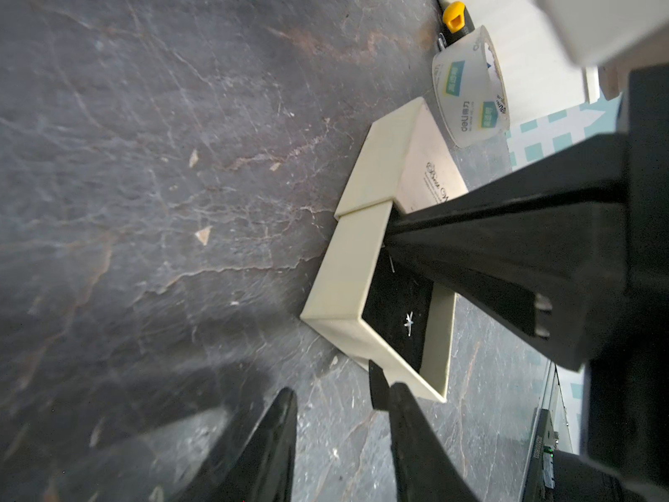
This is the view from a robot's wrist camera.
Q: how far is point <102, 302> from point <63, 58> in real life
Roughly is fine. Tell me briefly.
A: About 60 millimeters, straight-line.
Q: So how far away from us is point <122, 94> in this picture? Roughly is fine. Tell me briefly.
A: It's about 82 millimeters away.
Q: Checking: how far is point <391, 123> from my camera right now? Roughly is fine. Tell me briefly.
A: That's 160 millimeters.
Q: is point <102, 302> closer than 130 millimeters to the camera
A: Yes
